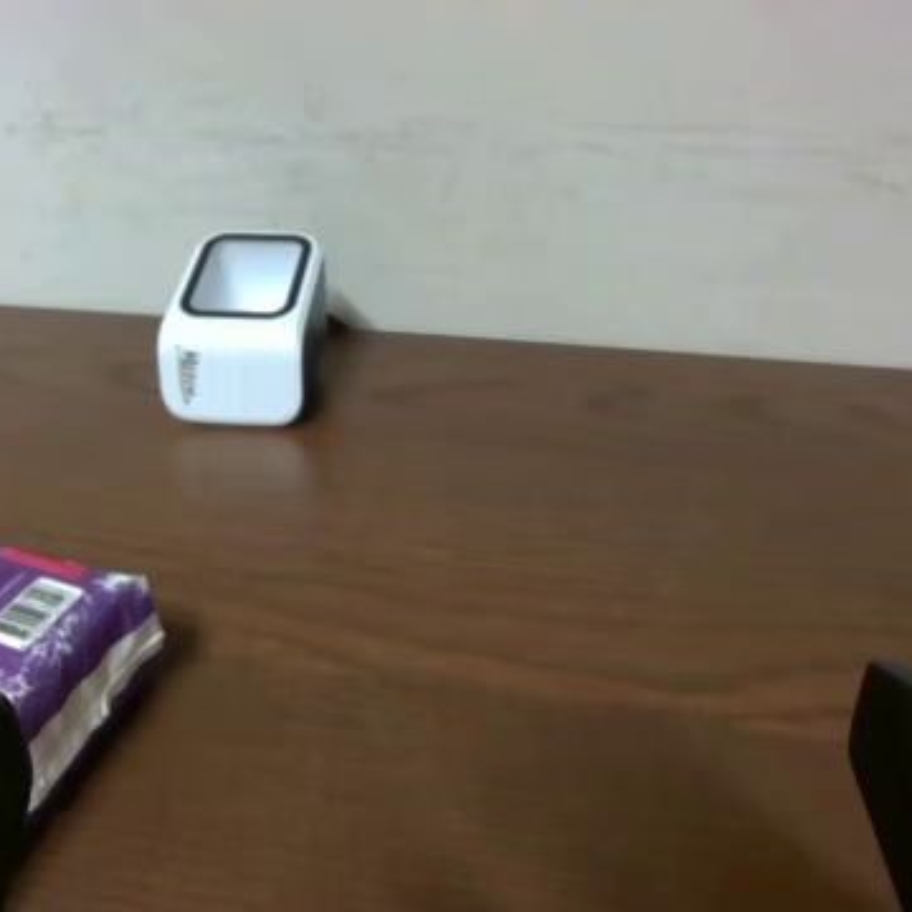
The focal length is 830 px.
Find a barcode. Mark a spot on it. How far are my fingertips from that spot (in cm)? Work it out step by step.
Where the fingertips would meet: at (416, 754), depth ≈ 9.5 cm
Barcode: at (24, 621), depth ≈ 27.0 cm
Forward = object depth - fingertip depth = 27.0 - 9.5 = 17.5 cm
Right of the fingertips ≈ -13.0 cm
Down from the fingertips ≈ 2.1 cm
Straight-line distance = √(forward² + right² + down²) = √(17.5² + (-13.0)² + 2.1²) = 21.9 cm
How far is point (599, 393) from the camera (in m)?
0.53
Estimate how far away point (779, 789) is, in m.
0.28
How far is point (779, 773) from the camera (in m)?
0.28
